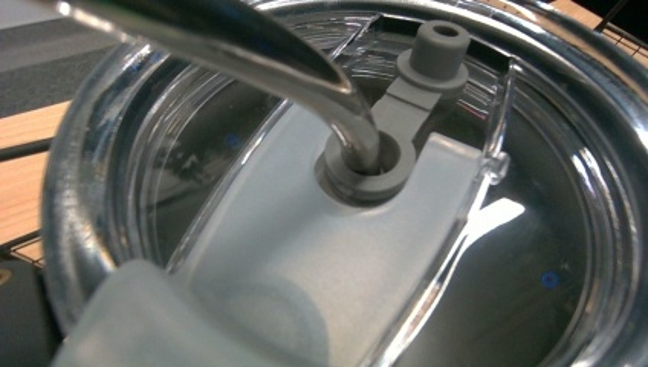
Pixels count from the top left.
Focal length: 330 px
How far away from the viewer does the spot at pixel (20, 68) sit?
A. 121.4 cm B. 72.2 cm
A. 121.4 cm
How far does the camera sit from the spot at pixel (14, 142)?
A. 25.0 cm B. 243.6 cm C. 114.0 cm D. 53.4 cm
A. 25.0 cm
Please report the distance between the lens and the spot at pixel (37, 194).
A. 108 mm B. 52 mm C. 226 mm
C. 226 mm
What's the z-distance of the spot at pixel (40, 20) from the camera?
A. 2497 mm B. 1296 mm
B. 1296 mm
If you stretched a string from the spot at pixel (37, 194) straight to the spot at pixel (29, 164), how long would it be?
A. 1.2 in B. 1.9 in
A. 1.2 in
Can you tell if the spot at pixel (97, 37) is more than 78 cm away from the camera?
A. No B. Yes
B. Yes
